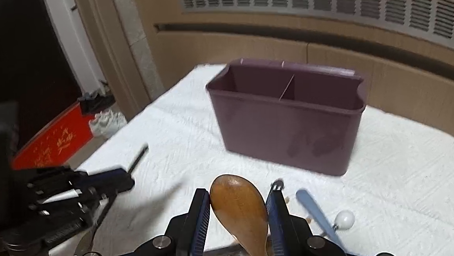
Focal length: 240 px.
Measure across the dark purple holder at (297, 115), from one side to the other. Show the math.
Physical size: about 13.3 cm
Edge pixels: (270, 161), (293, 63)
Size in the image = sqrt((293 - 270)^2 + (161 - 63)^2) = 101 px
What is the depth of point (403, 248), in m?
0.197
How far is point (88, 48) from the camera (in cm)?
154.1
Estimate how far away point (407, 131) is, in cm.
31.5
